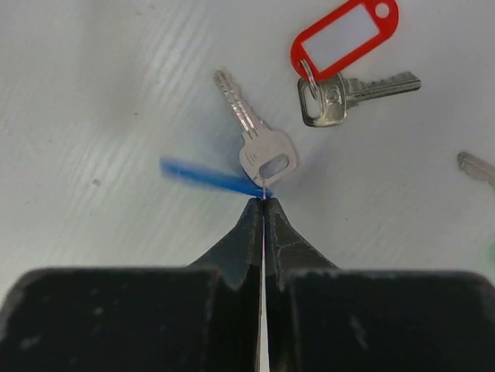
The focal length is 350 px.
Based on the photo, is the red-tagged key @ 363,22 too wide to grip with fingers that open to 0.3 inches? Yes.
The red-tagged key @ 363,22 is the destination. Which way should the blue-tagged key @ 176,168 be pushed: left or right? right
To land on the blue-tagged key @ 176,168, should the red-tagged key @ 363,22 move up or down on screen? down
